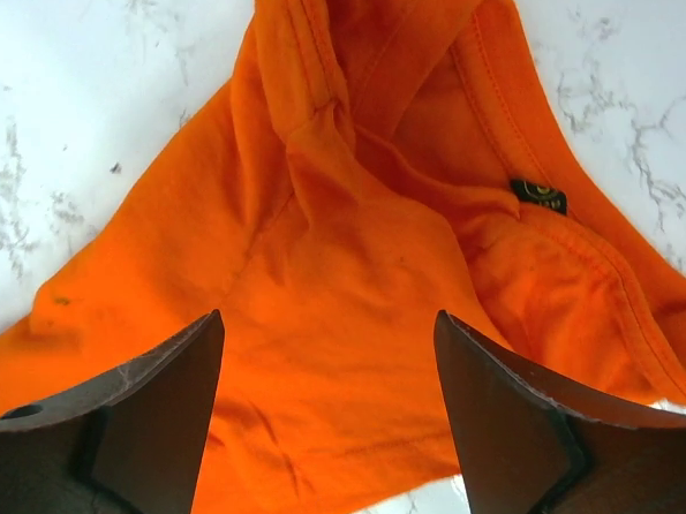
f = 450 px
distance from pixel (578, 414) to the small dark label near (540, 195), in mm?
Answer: Best guess: 109 millimeters.
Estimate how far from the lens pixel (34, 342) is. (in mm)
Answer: 222 millimeters.
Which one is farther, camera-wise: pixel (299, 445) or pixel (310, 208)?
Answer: My answer is pixel (299, 445).
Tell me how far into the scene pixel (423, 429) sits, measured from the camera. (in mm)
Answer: About 206 millimeters.
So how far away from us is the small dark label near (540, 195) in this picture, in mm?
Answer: The small dark label near (540, 195) sits about 162 millimeters away.
